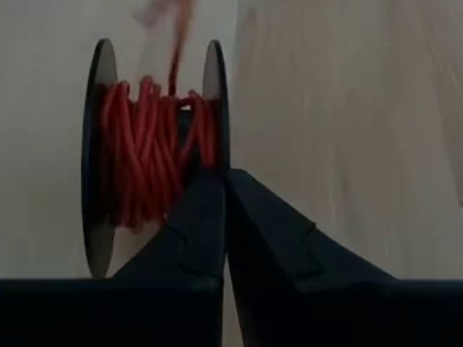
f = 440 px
Which way and how far, on each of its three axes, should the hand travel to reach the small black spool seen at (x=150, y=159)?
Answer: Shift 1.9 centimeters left, 0.5 centimeters up and 0.6 centimeters forward.
